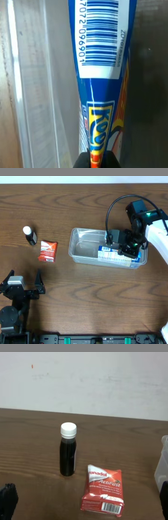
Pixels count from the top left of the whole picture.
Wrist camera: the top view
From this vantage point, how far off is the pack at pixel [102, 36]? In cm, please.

7.8 cm

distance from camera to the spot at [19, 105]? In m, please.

0.212 m

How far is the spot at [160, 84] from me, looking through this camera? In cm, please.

18.4 cm

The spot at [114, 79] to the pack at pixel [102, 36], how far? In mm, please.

16 mm

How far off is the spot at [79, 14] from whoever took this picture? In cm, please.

7.8 cm

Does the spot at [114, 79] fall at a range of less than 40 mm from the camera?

no

